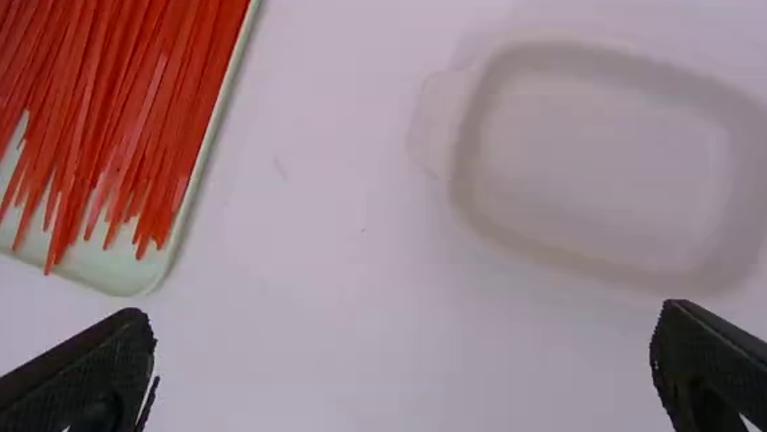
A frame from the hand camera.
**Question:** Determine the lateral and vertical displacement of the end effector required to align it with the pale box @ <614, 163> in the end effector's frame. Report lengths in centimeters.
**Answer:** The gripper should go 13.5 cm to the right and 8.7 cm down.

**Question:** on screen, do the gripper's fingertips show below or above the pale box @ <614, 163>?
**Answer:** In the photo, the gripper's fingertips are below the pale box @ <614, 163>.

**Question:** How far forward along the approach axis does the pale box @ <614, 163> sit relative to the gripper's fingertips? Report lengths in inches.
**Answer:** About 9.0 in.

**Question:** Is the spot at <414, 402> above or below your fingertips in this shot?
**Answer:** The spot at <414, 402> appears below the fingertips in the shot.

